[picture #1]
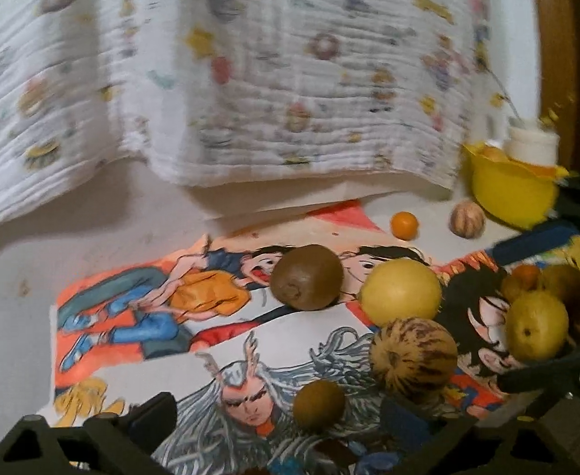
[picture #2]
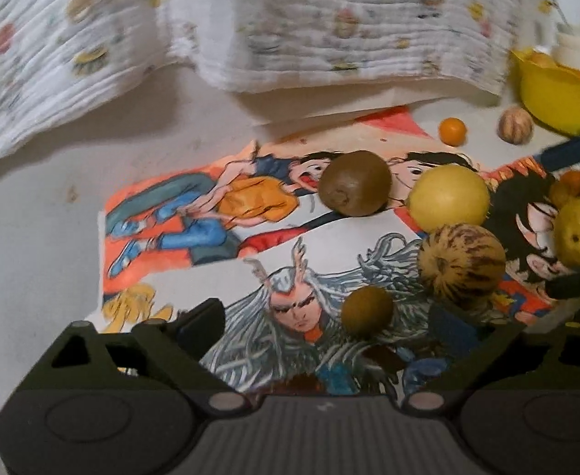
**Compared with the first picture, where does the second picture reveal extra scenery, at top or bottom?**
bottom

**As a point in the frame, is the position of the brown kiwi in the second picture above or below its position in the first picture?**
above

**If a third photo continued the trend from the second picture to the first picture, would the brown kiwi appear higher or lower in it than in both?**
lower

